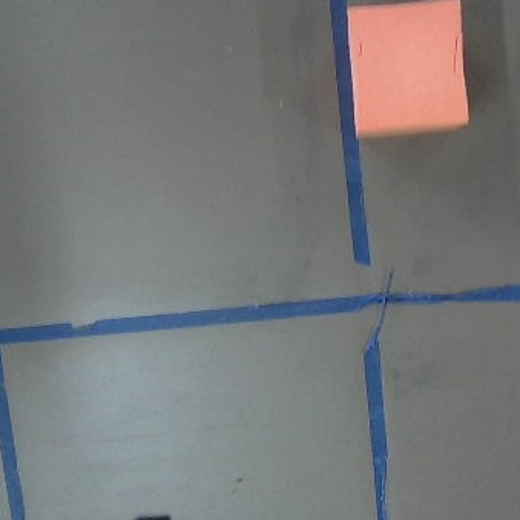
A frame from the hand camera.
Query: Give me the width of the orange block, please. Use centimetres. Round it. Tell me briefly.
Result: Probably around 6 centimetres.
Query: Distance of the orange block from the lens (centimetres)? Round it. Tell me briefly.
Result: It's roughly 38 centimetres from the lens.
